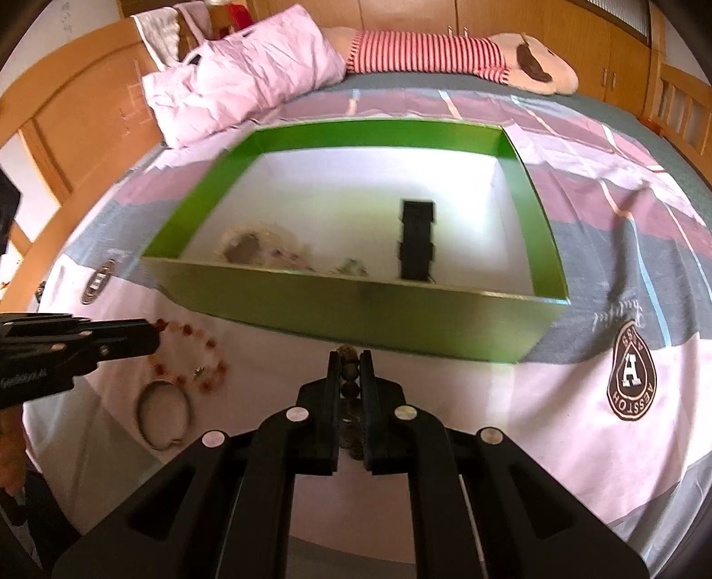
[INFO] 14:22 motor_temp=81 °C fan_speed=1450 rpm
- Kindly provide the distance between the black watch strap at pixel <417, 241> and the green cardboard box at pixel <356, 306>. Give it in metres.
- Straight line: 0.052 m.
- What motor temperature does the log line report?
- The log line reports a motor temperature of 81 °C.
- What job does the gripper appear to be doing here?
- Putting bracelets into a box
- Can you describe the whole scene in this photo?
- A black gripper reaches over a bed with striped bedding, where an open green box with a white inside is sitting. Bracelets lie in front of the box, and more small items are inside it. A pink pillow and a striped stuffed toy are at the back, near wooden furniture.
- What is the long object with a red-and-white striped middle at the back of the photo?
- It is a long stuffed toy that looks like a dog with a brown ear.
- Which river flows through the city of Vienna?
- The Danube
